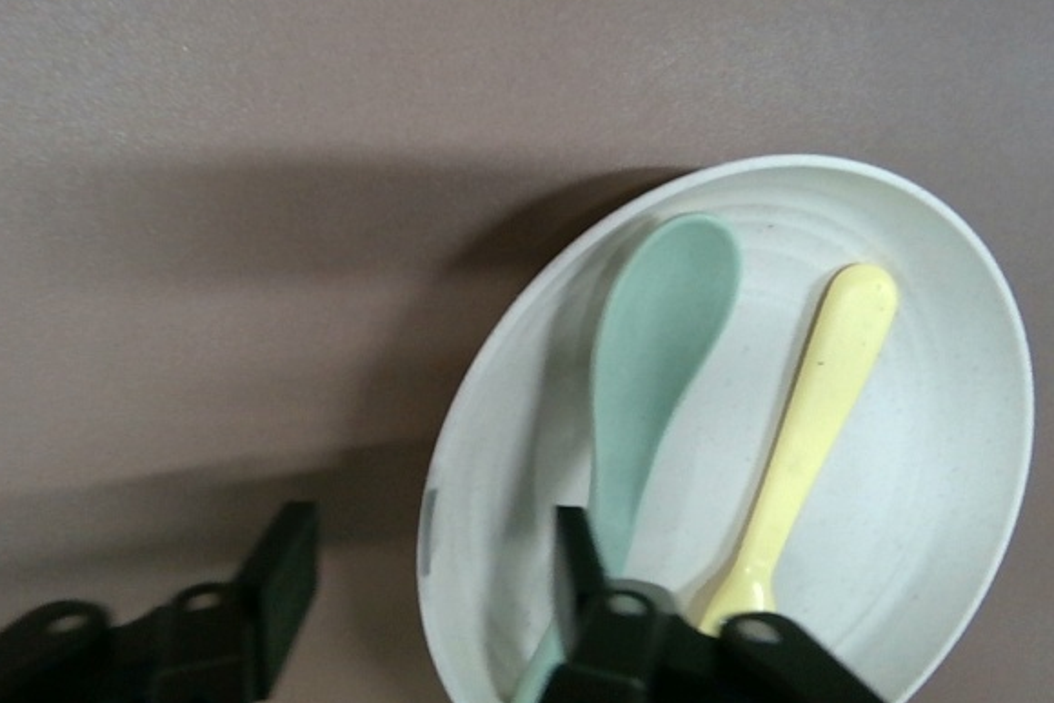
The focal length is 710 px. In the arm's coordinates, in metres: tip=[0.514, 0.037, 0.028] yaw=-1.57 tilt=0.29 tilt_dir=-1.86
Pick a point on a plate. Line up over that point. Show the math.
Plate: at (894, 551)
Where the gripper would land: (420, 535)
Error right in the image ≈ 0.170 m
Error up in the image ≈ -0.041 m
Image right, in the arm's axes = (cos(yaw), sin(yaw)) = (cos(-1.57), sin(-1.57)) = (0.001, -1.000)
Image up, in the arm's axes = (-sin(yaw), cos(yaw)) = (1.000, 0.001)
Move = error right × image right + error up × image up = 0.170 × (0.001, -1.000) + (-0.041) × (1.000, 0.001) = (-0.041, -0.170) m
Target = tip + move = (0.514, 0.037) + (-0.041, -0.170) = (0.473, -0.133) m
Distance to move = √((-0.041)² + (-0.170)²) = 0.175 m
Lined up before moving (within 0.02 m)? 0.175 ≥ 0.02, so no
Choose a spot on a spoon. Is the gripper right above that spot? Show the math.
Spoon: at (673, 293)
Where the gripper would land: (420, 535)
Error right in the image ≈ 0.071 m
Error up in the image ≈ 0.058 m
Image right, in the arm's axes = (cos(yaw), sin(yaw)) = (cos(-1.57), sin(-1.57)) = (0.001, -1.000)
Image up, in the arm's axes = (-sin(yaw), cos(yaw)) = (1.000, 0.001)
Move = error right × image right + error up × image up = 0.071 × (0.001, -1.000) + 0.058 × (1.000, 0.001) = (0.058, -0.071) m
Target = tip + move = (0.514, 0.037) + (0.058, -0.071) = (0.572, -0.034) m
Distance to move = √(0.058² + (-0.071)²) = 0.092 m
Lined up (within 0.02 m)? 0.092 ≥ 0.02, so no
